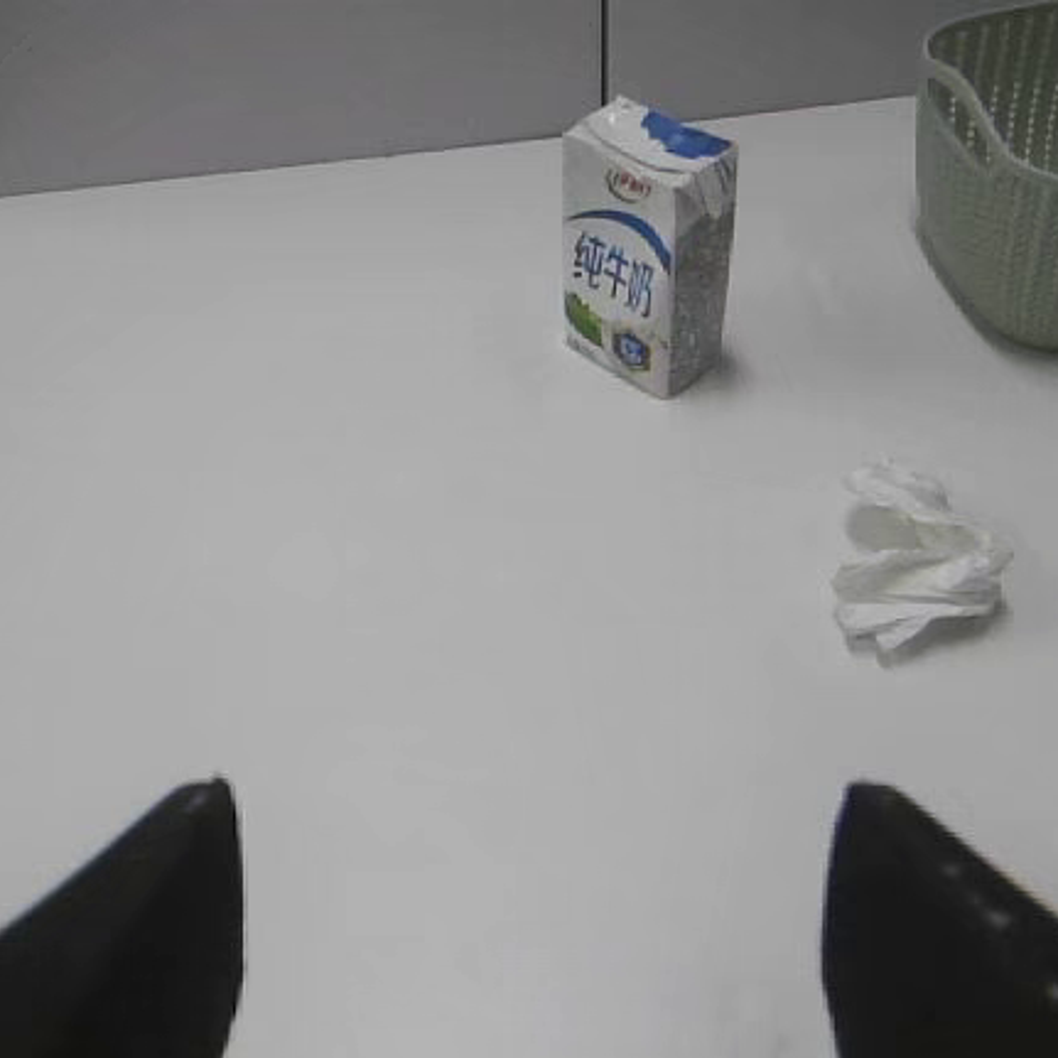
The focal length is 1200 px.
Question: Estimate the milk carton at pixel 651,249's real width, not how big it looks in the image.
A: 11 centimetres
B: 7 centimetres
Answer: B: 7 centimetres

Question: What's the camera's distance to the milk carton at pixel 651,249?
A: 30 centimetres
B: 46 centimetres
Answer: B: 46 centimetres

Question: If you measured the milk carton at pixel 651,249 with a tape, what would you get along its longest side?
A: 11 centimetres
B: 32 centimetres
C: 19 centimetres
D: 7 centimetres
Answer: A: 11 centimetres

